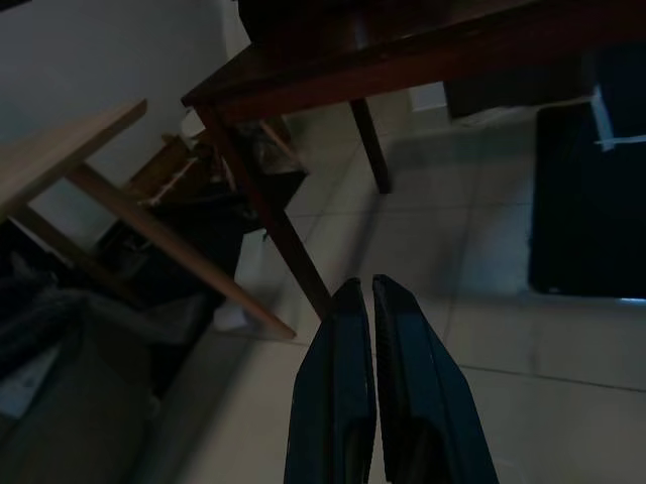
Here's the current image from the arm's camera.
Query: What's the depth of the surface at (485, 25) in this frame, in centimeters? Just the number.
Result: 43.7
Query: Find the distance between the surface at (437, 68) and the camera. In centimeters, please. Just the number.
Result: 49.2
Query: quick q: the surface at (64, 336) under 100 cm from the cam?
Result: Yes
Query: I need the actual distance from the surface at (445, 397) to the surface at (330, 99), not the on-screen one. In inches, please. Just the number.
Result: 22.1
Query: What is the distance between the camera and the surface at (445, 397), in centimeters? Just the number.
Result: 6.8
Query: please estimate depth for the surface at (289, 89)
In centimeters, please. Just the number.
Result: 59.7
